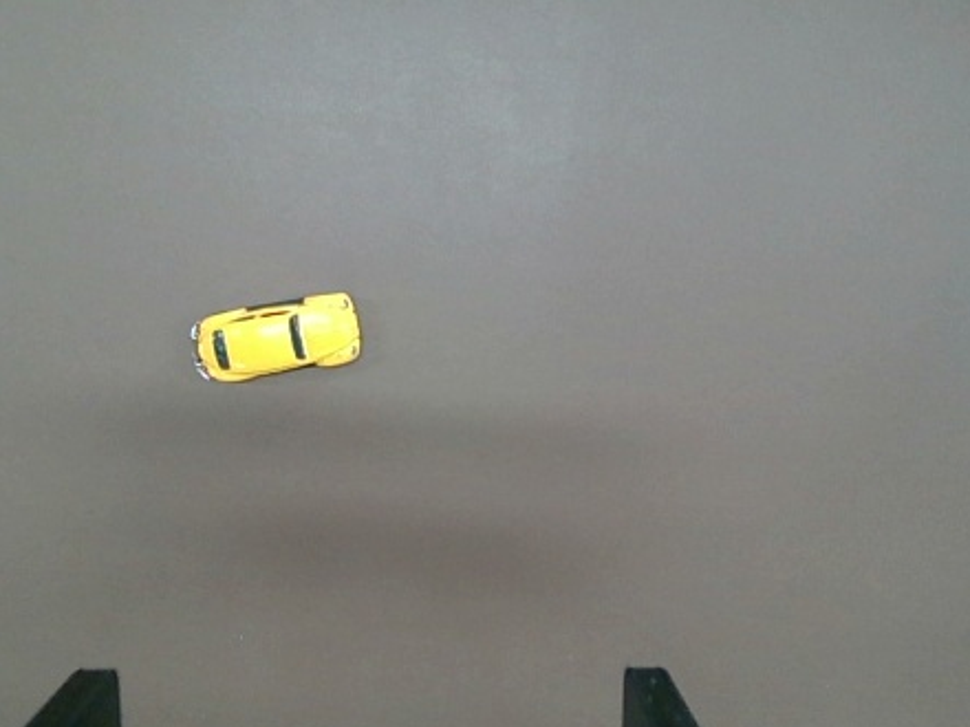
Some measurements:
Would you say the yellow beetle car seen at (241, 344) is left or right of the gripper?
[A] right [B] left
[B]
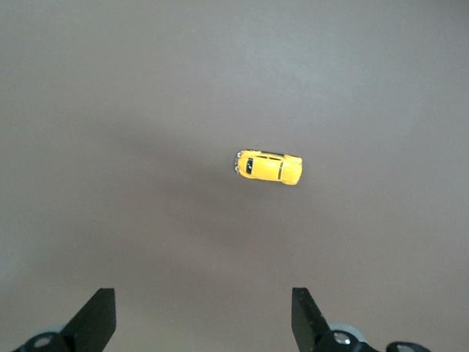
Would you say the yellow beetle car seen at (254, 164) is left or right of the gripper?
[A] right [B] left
[A]
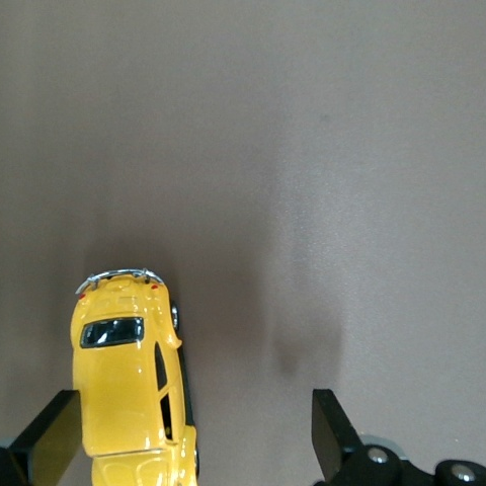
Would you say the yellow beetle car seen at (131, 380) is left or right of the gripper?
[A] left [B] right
[A]
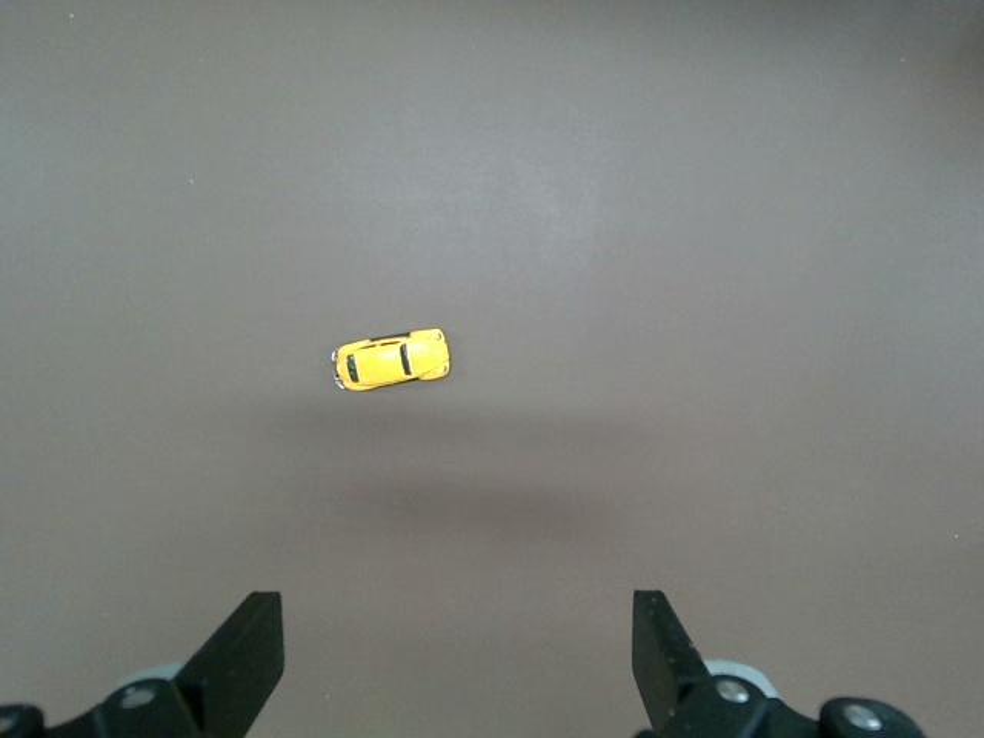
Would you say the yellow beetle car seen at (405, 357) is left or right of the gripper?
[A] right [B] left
[B]
